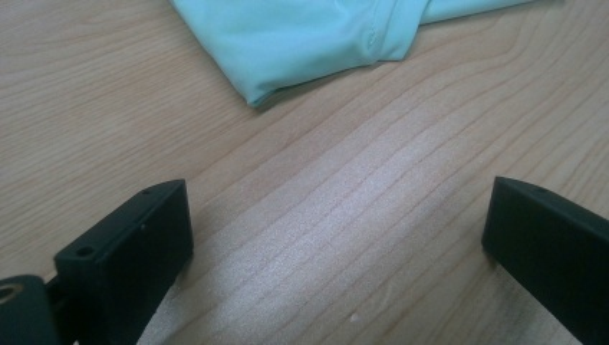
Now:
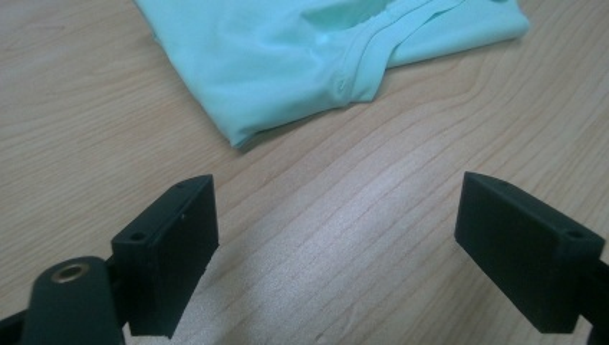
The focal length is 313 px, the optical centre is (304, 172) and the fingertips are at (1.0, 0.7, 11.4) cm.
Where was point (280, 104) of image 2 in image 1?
[303, 59]
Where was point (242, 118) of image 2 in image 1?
[259, 73]
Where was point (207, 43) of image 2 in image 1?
out of view
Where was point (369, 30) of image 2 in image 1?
out of view
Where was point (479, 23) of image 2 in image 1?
out of view
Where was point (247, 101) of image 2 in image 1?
[267, 53]
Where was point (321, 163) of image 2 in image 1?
[347, 125]
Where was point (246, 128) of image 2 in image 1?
[264, 84]
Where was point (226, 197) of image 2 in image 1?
[242, 160]
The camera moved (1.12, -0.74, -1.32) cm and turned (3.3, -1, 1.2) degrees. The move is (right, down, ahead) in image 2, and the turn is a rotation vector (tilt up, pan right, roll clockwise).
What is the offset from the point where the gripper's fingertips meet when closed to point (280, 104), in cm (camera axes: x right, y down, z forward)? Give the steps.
Same point in image 1: (303, 59)
Lens distortion: small
Corrected for the turn = (303, 59) rotated by (-3.3, 1, -1.2) degrees = (306, 79)
Parallax in x = 306 - 280 = 26 px
Pixels from centre = 306 - 304 = 2 px
Depth = (focal length * move right - pixels from centre * move ahead) / parallax = (313 * 1.12 - 2 * (-1.32)) / 26 = (350.56 - (-2.64)) / 26 = 353.2 / 26 = 13.6 cm
Right of the camera = (x - centre x) * depth / focal length = (280 - 304) * 13.6 / 313 = -1.0 cm
Down from the camera = (y - centre y) * depth / focal length = (104 - 172) * 13.6 / 313 = -3.0 cm
Offset = (right, down, depth) - fingertips = (-1.0, -3.0, 13.6) - (1.0, 0.7, 11.4) = (-2.0, -3.7, 2.2) cm
Between the fingers? no
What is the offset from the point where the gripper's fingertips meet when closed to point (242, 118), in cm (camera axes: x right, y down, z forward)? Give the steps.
Same point in image 1: (259, 73)
Lens distortion: small
Corrected for the turn = (259, 73) rotated by (-3.3, 1, -1.2) degrees = (263, 94)
Parallax in y = 94 - 118 = -24 px
Pixels from centre = 94 - 172 = -78 px
Depth = (focal length * move down - pixels from centre * move ahead) / parallax = (313 * (-0.74) - (-78) * (-1.32)) / (-24) = (-231.62 - 102.96) / (-24) = -334.58 / (-24) = 13.9 cm
Right of the camera = (x - centre x) * depth / focal length = (242 - 304) * 13.9 / 313 = -2.8 cm
Down from the camera = (y - centre y) * depth / focal length = (118 - 172) * 13.9 / 313 = -2.4 cm
Offset = (right, down, depth) - fingertips = (-2.8, -2.4, 13.9) - (1.0, 0.7, 11.4) = (-3.8, -3.1, 2.5) cm
Between the fingers? no
